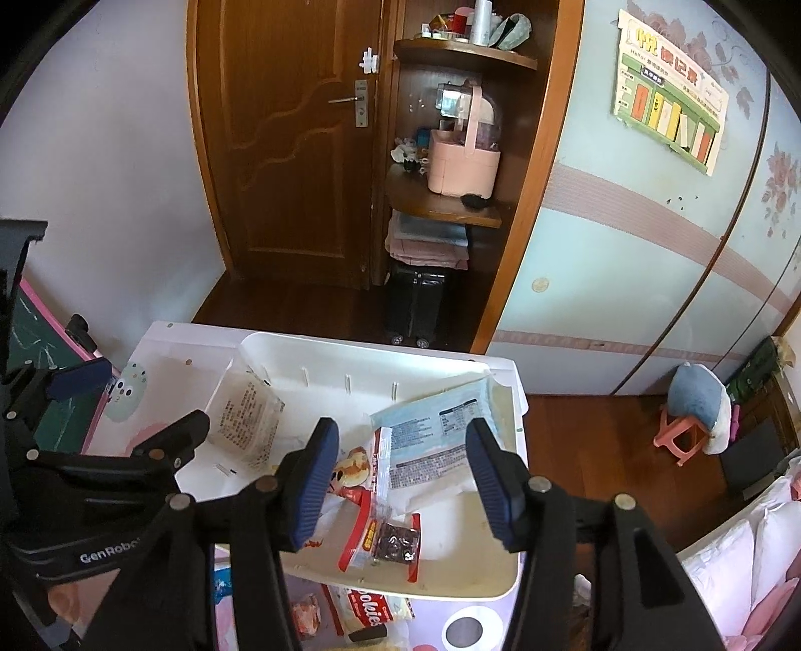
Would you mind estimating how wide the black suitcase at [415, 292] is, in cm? 20.2
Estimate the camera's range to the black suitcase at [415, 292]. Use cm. 109.9
